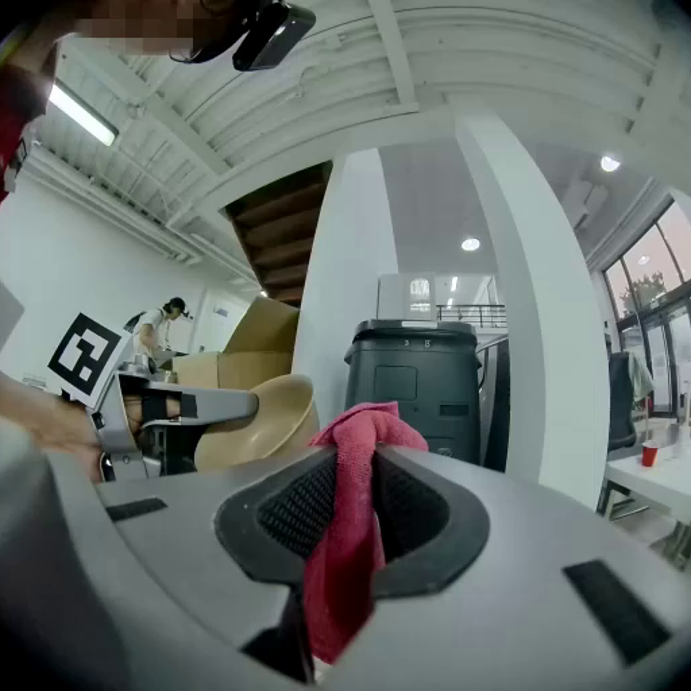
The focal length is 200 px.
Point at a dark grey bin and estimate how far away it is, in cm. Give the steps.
Pixel: (425, 367)
Edges: (347, 392), (477, 392)
Size in pixels = 477 - 347 = 130 px
Actual size ≈ 50.5 cm
Depth = focal length * actual size / size in pixels = 200 * 50.5 / 130 = 77.7 cm
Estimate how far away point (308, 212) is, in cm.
178.5
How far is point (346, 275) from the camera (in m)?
1.212
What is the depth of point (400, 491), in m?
0.078
